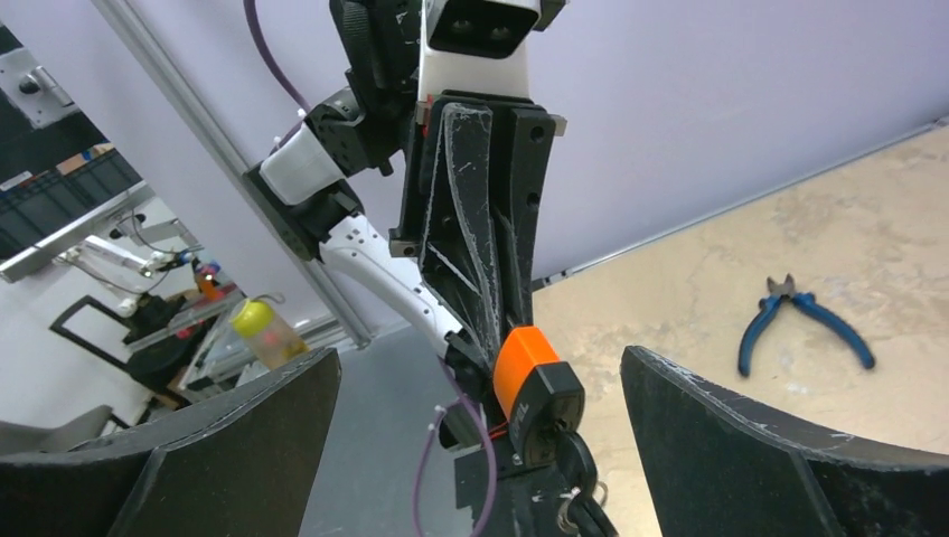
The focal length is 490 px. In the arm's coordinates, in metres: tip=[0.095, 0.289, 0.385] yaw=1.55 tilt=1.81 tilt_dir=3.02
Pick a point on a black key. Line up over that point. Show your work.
Black key: at (573, 453)
Where the gripper would land: below the picture
Gap right in the picture ≈ 0.012 m
Gap up in the picture ≈ 0.004 m
Picture right, in the arm's axes = (cos(yaw), sin(yaw)) = (cos(1.55), sin(1.55)) = (0.021, 1.000)
Picture up, in the arm's axes = (-sin(yaw), cos(yaw)) = (-1.000, 0.021)
Move = gap right × picture right + gap up × picture up = 0.012 × (0.021, 1.000) + 0.004 × (-1.000, 0.021) = (-0.004, 0.012) m
Target = tip + move = (0.095, 0.289) + (-0.004, 0.012) = (0.091, 0.301) m
Length of the move = √((-0.004)² + 0.012²) = 0.013 m
Lined up before moving (within 0.02 m)? 0.013 < 0.02, so yes
